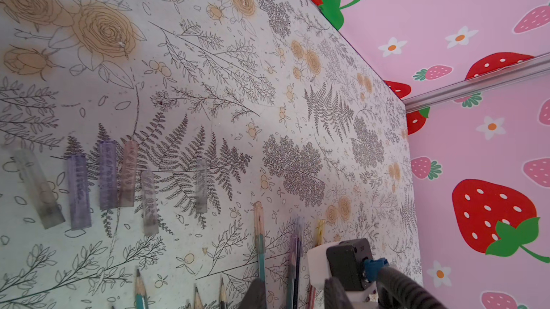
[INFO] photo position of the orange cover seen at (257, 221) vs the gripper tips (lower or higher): higher
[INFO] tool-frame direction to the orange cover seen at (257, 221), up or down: down
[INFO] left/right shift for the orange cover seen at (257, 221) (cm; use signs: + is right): -4.4
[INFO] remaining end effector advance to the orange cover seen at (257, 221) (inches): 5.6
